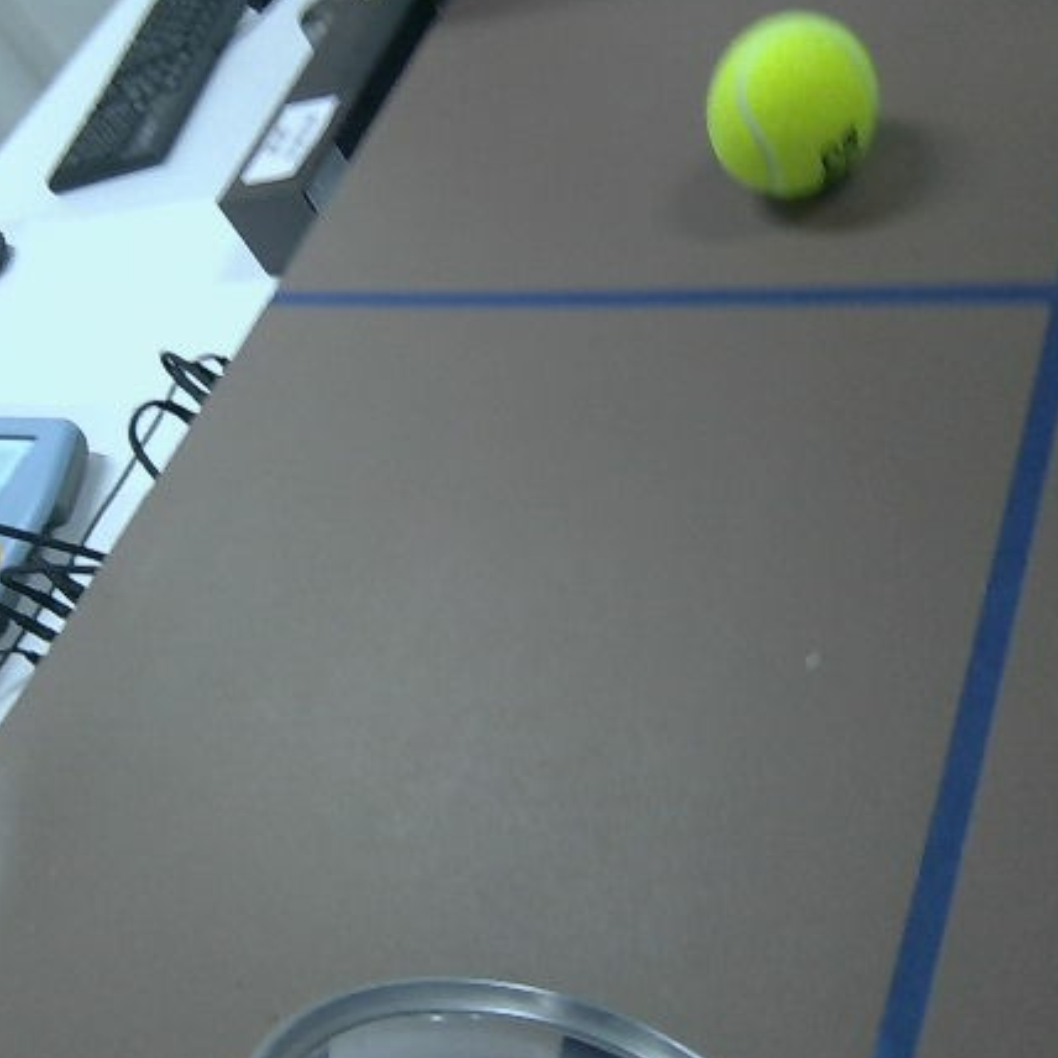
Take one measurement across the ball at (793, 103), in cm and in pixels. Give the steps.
Physical size ≈ 7.5 cm
Edges: (708, 103), (876, 103)
Size in pixels = 876 - 708 = 168 px
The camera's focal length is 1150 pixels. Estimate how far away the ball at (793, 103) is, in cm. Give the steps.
Depth = focal length · physical size / size in pixels = 1150 · 7.5 / 168 = 51.3 cm
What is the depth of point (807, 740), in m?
0.38
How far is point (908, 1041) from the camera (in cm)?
31.2
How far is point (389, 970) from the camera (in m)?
0.39
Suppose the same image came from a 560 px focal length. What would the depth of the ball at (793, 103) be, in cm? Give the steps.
Depth = focal length · physical size / size in pixels = 560 · 7.5 / 168 = 25.0 cm
